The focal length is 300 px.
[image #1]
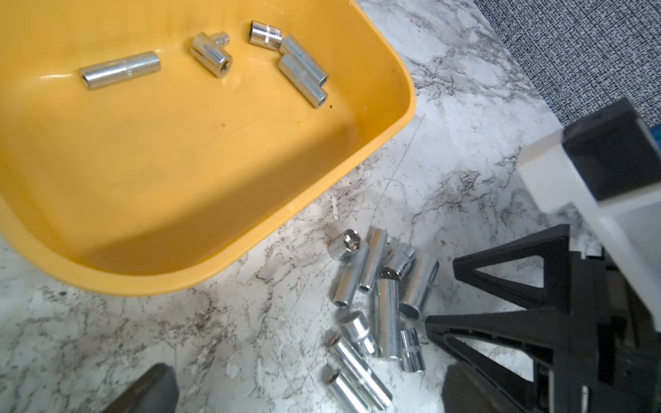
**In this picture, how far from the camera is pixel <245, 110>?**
Around 213 millimeters

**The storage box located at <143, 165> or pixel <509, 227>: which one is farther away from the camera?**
Pixel <509, 227>

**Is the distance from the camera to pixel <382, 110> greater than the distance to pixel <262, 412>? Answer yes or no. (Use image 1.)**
Yes

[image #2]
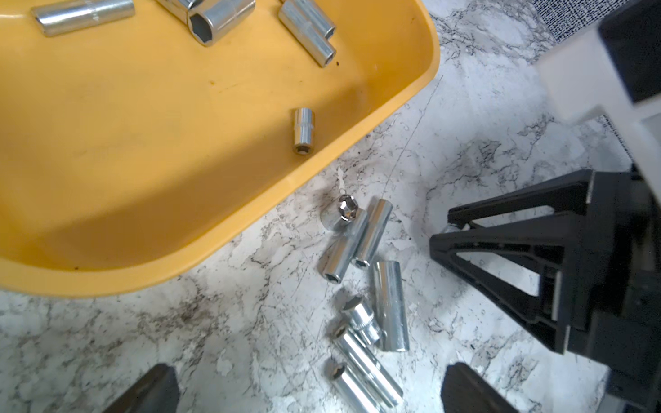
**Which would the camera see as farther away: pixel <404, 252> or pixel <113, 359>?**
Pixel <404, 252>

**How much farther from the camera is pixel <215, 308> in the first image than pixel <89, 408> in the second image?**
52 millimeters

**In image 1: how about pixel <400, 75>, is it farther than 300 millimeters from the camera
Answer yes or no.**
No

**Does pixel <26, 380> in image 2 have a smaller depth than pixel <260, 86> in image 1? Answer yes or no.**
Yes

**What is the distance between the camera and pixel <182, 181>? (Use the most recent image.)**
Around 145 millimeters

